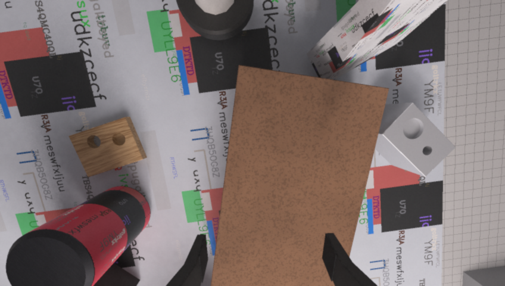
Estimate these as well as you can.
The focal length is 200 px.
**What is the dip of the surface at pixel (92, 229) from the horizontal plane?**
~90°

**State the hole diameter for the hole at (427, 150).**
~1.1 centimetres

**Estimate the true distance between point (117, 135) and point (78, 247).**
~13.7 centimetres

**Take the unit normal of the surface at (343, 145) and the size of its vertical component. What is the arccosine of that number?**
~0°

